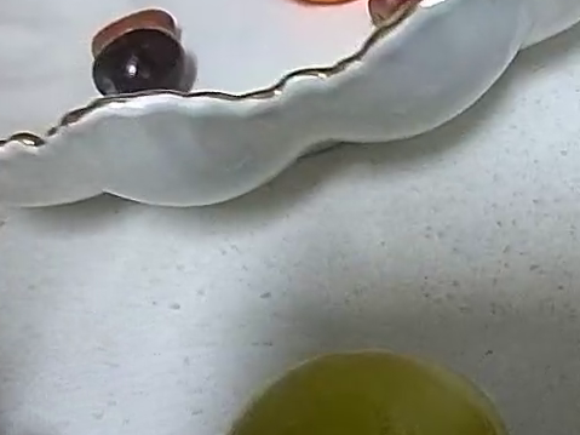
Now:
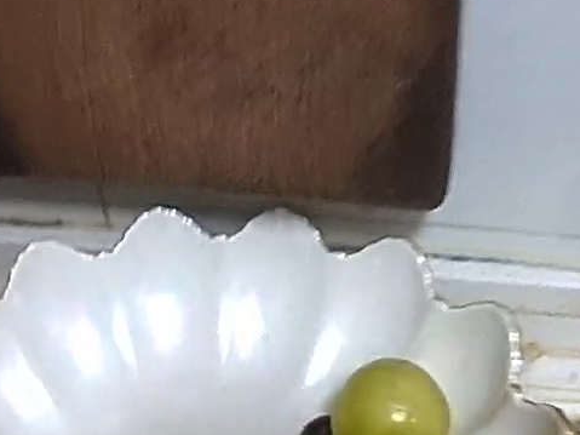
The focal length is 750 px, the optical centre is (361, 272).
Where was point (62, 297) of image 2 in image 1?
out of view
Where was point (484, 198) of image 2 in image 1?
out of view
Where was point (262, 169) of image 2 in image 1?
out of view
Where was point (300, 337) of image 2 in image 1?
out of view
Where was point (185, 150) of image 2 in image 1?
out of view
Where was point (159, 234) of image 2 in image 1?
out of view
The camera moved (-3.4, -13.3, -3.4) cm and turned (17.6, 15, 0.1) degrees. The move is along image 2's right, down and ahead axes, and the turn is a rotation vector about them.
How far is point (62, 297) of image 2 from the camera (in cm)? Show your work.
Same point in image 1: out of view, so can't triangulate
Estimated depth ~ 34.0 cm
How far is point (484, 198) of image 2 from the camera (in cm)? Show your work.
Same point in image 1: out of view, so can't triangulate
Estimated depth ~ 35.2 cm
